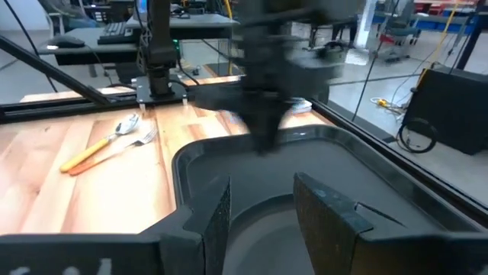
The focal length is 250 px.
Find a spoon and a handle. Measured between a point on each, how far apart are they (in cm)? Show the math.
Spoon: pixel (130, 123), depth ~ 54.3 cm
Handle: pixel (101, 144), depth ~ 47.5 cm
Difference across the image ~ 5.2 cm
Depth difference = 54.3 - 47.5 = 6.8 cm
Total distance = sqrt(difference across the image**2 + depth difference**2) = sqrt(5.2**2 + 6.8**2) = 8.6 cm
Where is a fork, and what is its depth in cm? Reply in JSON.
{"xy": [141, 141], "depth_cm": 49.7}
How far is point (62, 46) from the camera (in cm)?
94.5
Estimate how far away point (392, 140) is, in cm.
218.5
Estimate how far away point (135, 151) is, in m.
0.469
